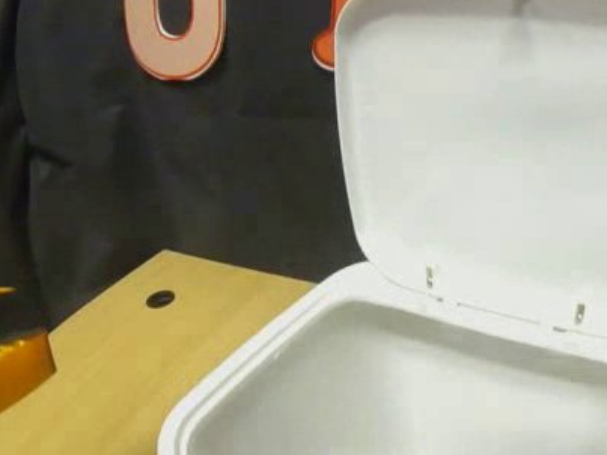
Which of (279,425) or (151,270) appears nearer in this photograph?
(279,425)

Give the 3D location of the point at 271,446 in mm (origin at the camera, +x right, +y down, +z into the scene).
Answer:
(-27, 133, 255)

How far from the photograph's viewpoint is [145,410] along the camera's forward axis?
1.842ft

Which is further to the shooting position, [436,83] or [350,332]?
[350,332]

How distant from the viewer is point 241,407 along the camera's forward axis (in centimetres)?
23.4

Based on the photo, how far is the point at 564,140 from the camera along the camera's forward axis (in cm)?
18.1

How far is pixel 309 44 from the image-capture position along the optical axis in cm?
52.3

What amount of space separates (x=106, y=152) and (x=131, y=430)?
0.429 meters

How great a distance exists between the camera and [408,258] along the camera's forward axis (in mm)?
256

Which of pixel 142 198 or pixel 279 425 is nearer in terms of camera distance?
pixel 279 425

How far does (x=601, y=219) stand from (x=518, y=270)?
0.051 metres

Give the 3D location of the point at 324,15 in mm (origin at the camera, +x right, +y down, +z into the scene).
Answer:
(0, -253, 492)

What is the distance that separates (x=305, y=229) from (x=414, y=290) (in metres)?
0.433

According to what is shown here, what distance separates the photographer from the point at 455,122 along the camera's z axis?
0.676ft

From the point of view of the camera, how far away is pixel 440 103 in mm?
206

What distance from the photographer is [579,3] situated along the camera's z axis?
0.150m

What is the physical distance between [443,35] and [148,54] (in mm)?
592

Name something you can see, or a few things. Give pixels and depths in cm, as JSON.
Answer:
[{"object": "lid", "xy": [538, 143], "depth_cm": 18.8}, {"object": "garbage bin", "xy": [282, 386], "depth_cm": 25.4}]
